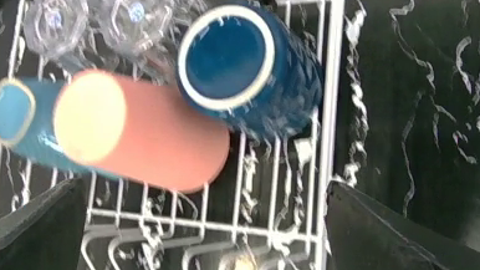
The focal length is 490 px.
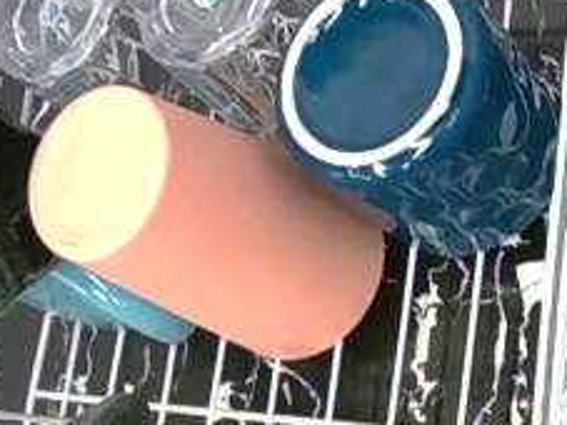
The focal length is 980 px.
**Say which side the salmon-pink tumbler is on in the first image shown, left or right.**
left

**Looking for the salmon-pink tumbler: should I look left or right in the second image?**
left

